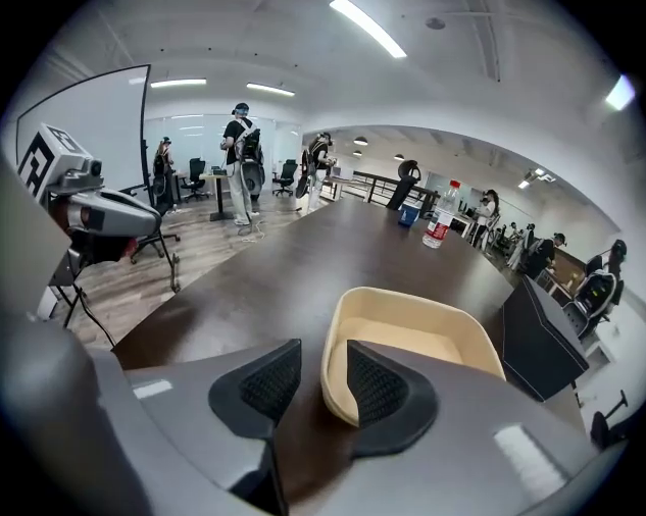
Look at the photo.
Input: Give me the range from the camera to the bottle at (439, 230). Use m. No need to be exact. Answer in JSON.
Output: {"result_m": 0.4}
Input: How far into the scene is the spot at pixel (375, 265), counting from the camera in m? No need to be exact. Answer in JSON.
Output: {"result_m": 0.3}
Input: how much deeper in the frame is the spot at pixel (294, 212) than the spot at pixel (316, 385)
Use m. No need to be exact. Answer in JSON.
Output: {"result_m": 3.1}
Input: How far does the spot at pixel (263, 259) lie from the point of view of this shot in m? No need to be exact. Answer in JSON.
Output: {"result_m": 0.3}
